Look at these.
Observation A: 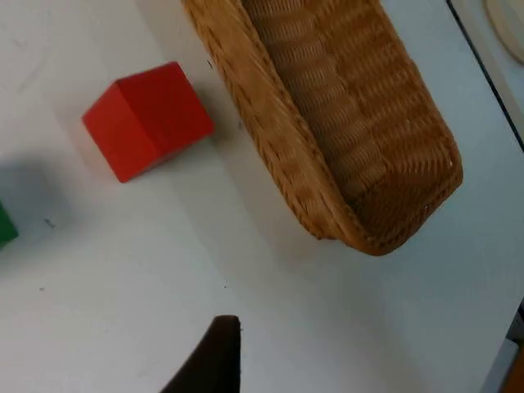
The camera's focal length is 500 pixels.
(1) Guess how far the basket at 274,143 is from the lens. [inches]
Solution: approx. 14.9 inches
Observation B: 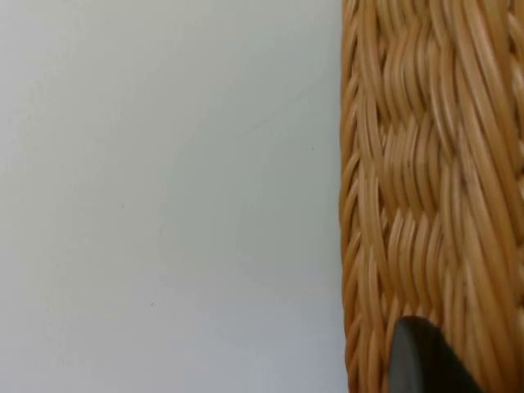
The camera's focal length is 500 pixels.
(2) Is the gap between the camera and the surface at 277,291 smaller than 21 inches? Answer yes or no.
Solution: yes
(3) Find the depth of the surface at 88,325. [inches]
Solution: approx. 9.7 inches
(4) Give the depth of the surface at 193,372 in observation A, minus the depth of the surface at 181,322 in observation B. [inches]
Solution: -6.9 inches
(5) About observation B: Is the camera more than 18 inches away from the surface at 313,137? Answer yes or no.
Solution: no
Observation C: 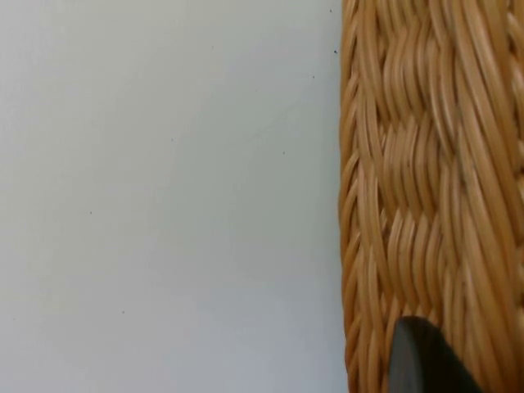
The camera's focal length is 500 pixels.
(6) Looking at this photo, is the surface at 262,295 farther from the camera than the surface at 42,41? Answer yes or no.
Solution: yes
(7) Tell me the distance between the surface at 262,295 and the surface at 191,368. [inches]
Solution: approx. 2.1 inches
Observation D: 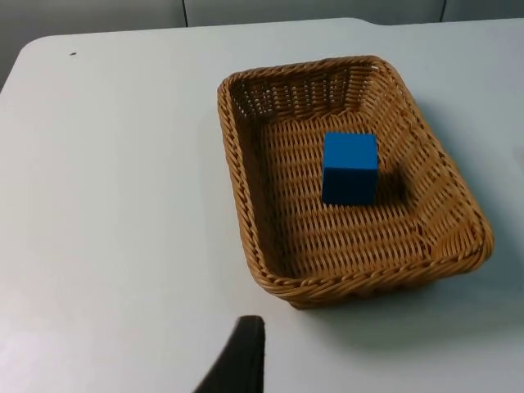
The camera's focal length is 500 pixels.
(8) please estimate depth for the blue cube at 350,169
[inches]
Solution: approx. 18.3 inches
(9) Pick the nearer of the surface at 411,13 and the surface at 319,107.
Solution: the surface at 319,107
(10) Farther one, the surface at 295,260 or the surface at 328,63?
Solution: the surface at 328,63
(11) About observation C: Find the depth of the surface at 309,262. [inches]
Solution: approx. 11.8 inches
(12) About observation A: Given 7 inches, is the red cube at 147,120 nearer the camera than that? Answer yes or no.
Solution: no
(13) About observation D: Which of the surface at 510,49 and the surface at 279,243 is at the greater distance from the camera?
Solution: the surface at 510,49
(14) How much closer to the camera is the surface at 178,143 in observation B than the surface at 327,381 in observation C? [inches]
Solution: 1.7 inches
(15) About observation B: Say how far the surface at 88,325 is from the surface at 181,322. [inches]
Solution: approx. 1.8 inches
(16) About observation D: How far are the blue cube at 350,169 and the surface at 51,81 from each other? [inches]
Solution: approx. 17.5 inches
